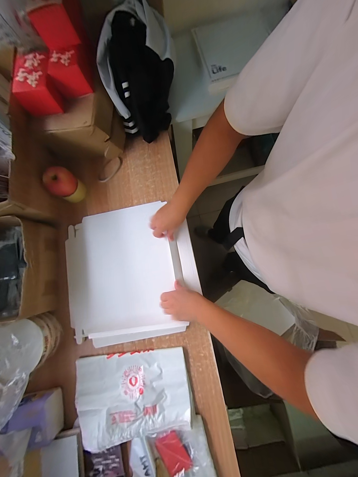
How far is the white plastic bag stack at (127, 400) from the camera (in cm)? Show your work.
Endpoints: (76, 409), (190, 386)
True span ~ 30.9 cm
Span in the image = sqrt((190 - 76)**2 + (409 - 386)**2) = 116 px
Focal length ~ 160 px
Depth = focal length * true span / span in the image = 160 * 30.9 / 116 = 42.6 cm
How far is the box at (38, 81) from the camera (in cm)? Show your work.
Endpoints: (24, 53), (45, 116)
True span ~ 18.3 cm
Span in the image = sqrt((45 - 24)**2 + (116 - 53)**2) = 66 px
Depth = focal length * true span / span in the image = 160 * 18.3 / 66 = 44.4 cm
